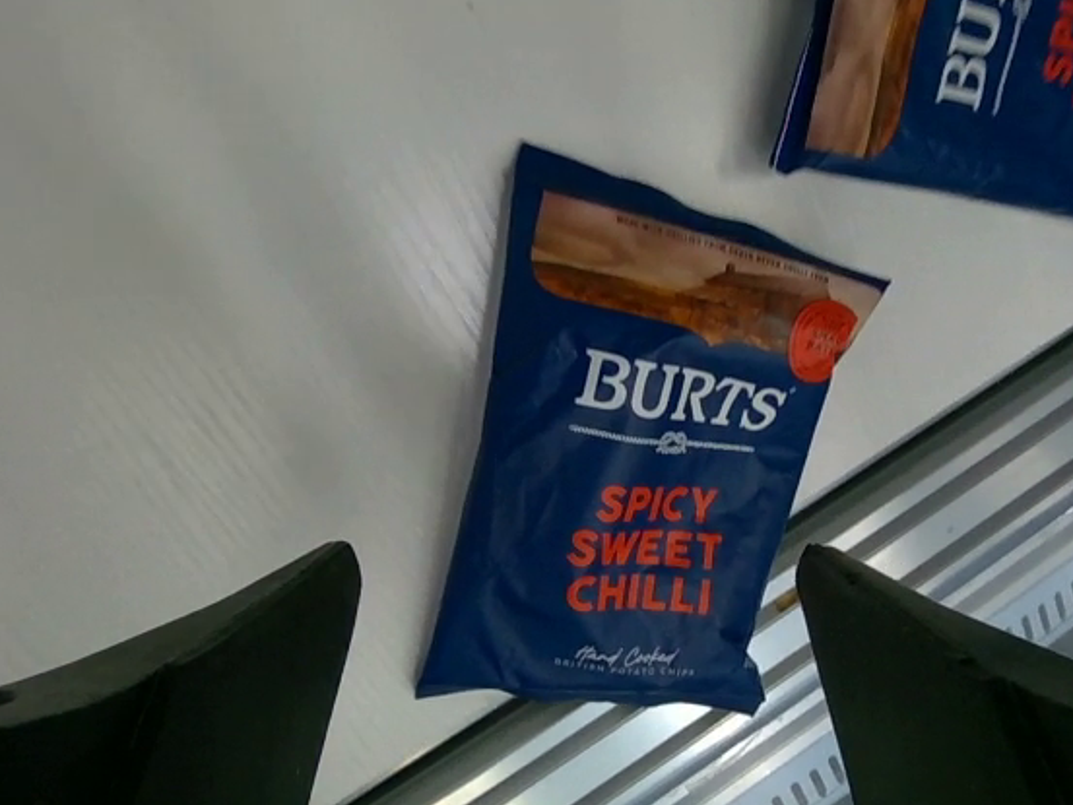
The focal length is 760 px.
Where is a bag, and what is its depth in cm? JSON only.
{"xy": [670, 338], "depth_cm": 24.4}
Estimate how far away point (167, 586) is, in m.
0.243
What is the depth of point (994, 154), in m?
0.280
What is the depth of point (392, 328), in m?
0.246
